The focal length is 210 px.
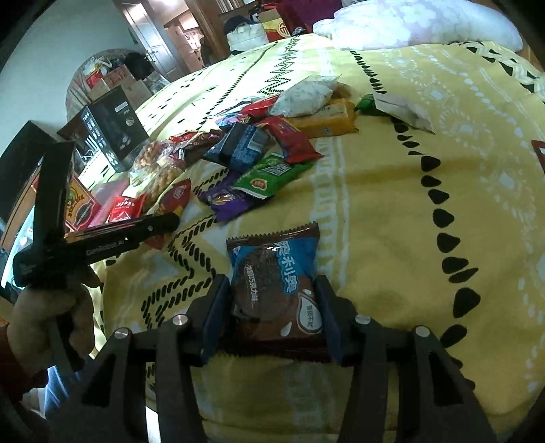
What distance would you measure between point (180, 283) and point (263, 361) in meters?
0.090

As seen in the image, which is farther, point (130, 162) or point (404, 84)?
point (130, 162)

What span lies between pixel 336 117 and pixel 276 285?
18.8cm

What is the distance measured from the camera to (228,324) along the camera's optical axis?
0.102 m

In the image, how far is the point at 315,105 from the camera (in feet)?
0.689

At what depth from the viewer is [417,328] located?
64mm

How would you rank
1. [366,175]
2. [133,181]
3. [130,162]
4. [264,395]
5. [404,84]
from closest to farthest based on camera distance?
[264,395] → [366,175] → [404,84] → [133,181] → [130,162]

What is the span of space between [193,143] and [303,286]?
251mm

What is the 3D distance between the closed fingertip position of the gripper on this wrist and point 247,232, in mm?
47

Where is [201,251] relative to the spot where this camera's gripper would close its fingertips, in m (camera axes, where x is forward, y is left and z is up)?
(0.028, 0.056, 0.017)

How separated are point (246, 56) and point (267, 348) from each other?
108.2 cm

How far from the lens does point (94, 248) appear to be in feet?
0.348

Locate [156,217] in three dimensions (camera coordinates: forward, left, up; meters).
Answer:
(0.174, 0.107, 0.009)

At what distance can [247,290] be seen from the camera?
0.111 metres

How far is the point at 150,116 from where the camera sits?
63.4cm

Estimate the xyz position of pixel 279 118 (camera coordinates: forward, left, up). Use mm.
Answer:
(210, -8, 120)

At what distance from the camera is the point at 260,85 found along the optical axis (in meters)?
0.405

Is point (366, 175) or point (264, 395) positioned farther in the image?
point (366, 175)

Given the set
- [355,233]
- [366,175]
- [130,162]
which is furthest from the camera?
[130,162]

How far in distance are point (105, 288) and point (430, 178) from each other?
32.7cm

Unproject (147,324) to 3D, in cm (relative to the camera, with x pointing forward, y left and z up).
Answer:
(13.3, 10.0, -7.8)

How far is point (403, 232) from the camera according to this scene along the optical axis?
4.55 inches

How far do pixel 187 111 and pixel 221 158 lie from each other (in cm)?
37.2

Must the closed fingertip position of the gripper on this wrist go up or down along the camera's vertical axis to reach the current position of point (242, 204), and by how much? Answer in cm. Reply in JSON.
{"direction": "up", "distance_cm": 5.4}

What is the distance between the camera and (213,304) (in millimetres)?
91

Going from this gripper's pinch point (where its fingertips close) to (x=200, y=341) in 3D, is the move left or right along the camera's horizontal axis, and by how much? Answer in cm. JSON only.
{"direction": "left", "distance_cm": 2.9}

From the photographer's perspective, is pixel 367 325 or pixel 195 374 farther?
pixel 195 374
